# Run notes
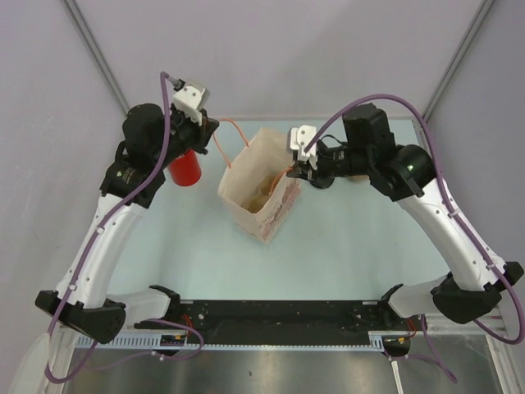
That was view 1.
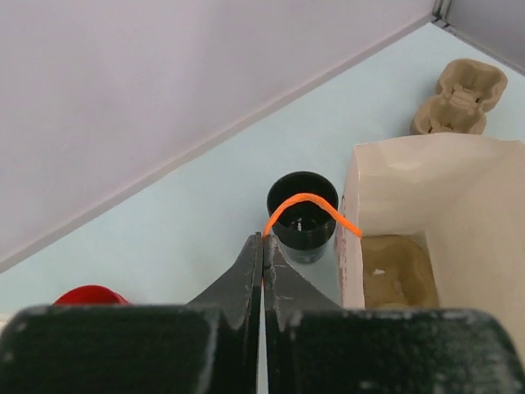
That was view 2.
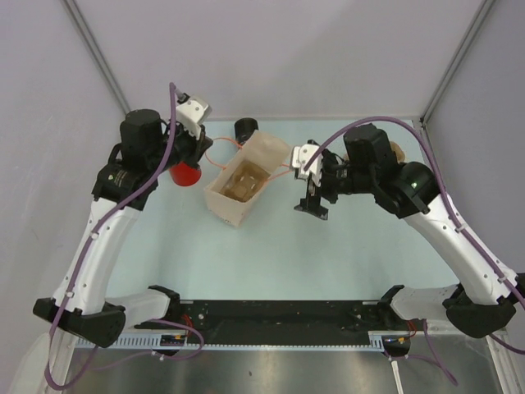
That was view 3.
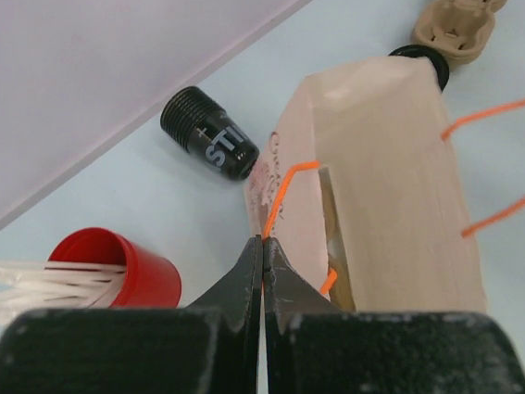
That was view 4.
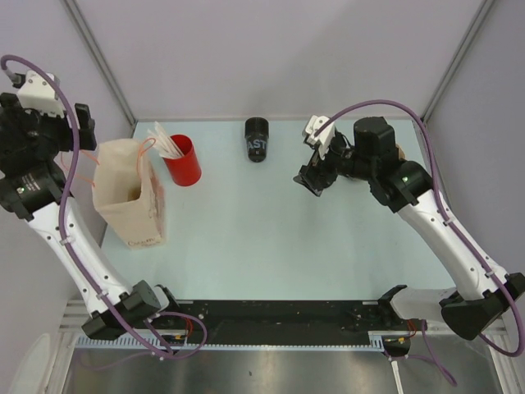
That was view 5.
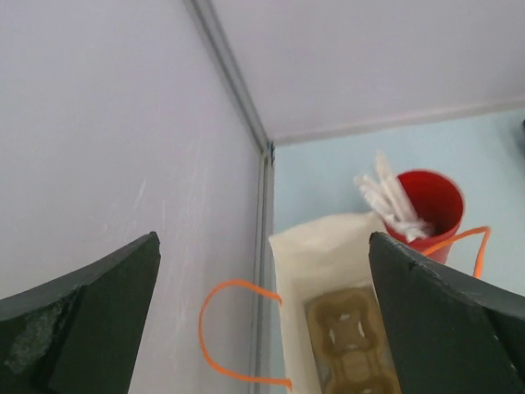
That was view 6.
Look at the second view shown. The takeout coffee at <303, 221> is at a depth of fifty-three centimetres.
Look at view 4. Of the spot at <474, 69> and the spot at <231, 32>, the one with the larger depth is the spot at <231, 32>.
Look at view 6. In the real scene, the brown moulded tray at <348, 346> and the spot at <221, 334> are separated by nineteen centimetres, point to point.
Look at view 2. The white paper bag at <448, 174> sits twenty-eight centimetres from the camera.
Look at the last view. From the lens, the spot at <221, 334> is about fifty-two centimetres away.
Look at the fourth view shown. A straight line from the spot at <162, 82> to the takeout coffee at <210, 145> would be twenty-one centimetres long.
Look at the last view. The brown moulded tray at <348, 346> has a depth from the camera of fifty-four centimetres.
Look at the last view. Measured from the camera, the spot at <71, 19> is thirty centimetres away.
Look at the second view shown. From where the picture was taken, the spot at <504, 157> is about twenty-six centimetres away.
